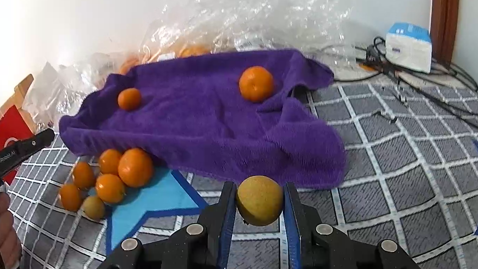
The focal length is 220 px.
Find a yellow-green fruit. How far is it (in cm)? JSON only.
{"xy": [259, 201], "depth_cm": 10.3}
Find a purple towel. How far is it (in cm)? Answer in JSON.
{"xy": [193, 120], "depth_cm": 25.8}
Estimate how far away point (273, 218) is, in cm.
10.5
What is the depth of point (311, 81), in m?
0.274
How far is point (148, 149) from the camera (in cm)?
19.7
